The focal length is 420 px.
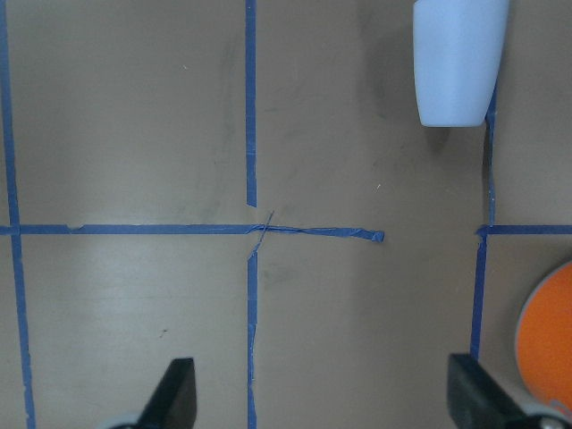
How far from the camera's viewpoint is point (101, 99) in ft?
1.34

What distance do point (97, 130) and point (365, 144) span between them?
267mm

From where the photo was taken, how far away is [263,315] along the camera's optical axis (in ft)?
1.44

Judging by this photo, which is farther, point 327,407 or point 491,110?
point 327,407

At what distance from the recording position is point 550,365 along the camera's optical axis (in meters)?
0.38

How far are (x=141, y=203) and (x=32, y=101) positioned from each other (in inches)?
5.70

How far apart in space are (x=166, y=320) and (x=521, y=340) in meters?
0.37

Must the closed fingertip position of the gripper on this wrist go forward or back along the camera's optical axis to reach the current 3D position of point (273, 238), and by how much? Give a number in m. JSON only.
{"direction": "forward", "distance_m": 0.266}

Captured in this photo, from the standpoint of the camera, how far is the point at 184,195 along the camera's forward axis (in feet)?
1.38

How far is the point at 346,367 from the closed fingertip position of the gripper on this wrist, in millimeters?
309

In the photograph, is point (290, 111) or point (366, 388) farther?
point (366, 388)

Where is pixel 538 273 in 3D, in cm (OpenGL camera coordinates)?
(26.3, -6.0, -43.2)

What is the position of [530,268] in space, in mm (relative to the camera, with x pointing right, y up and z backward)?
(254, -55, -432)

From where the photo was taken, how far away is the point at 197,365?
0.45 metres

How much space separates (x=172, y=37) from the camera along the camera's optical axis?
0.40m

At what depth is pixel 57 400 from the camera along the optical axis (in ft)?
1.48

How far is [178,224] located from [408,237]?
0.24 m

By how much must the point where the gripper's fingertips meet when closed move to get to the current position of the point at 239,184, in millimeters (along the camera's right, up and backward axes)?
(-60, 90, -259)

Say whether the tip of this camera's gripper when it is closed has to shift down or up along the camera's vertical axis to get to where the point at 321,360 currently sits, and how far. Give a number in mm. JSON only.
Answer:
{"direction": "down", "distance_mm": 97}

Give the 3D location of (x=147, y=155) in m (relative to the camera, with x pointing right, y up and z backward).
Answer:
(-0.140, 0.060, -0.415)

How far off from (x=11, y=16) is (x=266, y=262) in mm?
345

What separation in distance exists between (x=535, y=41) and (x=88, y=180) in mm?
463

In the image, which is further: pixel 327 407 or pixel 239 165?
pixel 327 407

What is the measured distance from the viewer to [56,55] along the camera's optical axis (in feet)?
1.32

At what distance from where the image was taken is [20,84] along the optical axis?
1.331 ft
